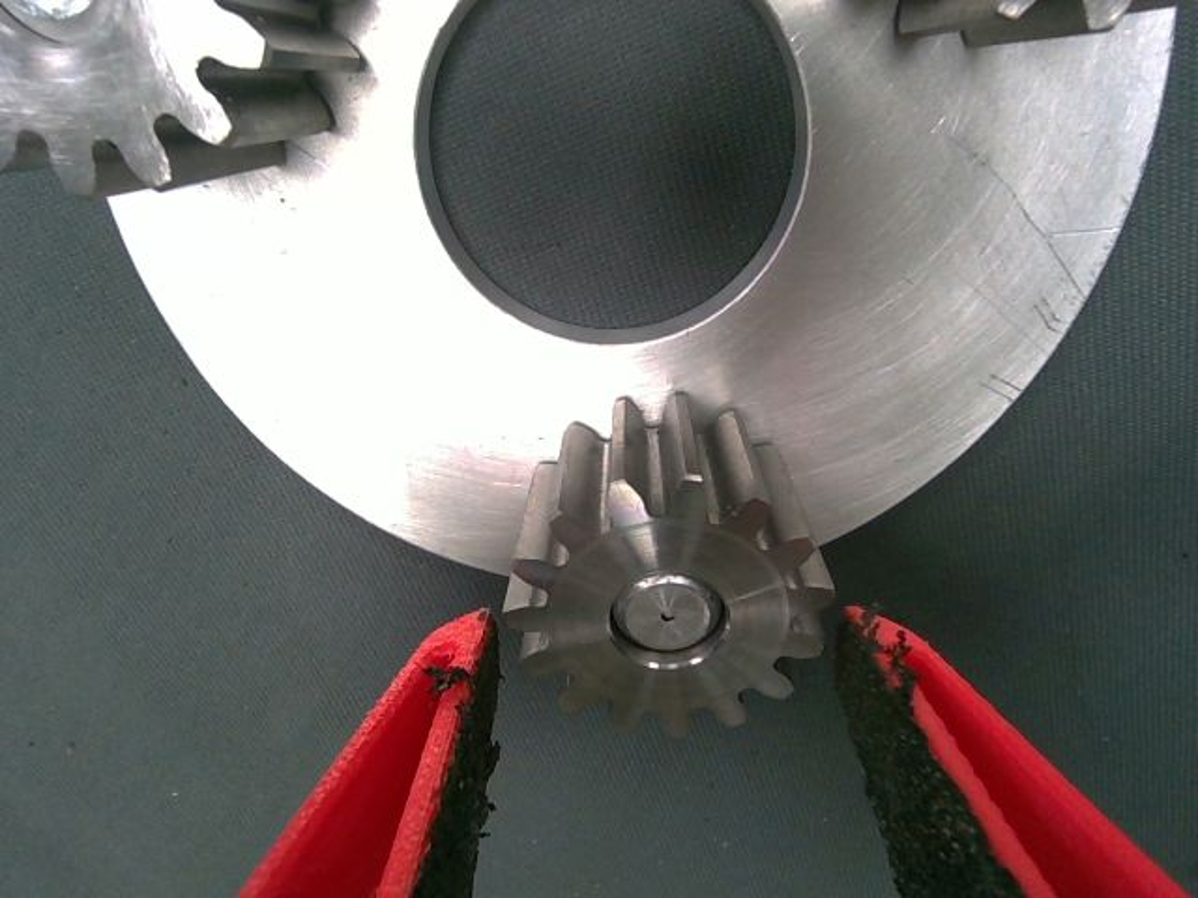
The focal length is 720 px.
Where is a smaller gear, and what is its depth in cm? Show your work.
Pixel: (671, 579)
Edge pixels: (523, 531), (830, 601)
Span in the image = √((830 − 523)² + (601 − 531)²) = 315 px
True span ≈ 3.9 cm
Distance = focal length × true span ÷ span in the image = 720 × 3.9 ÷ 315 = 8.9 cm
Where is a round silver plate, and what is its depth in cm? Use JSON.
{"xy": [946, 238], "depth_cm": 9.5}
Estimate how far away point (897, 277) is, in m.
0.097
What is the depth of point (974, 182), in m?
0.091
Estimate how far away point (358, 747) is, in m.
0.068
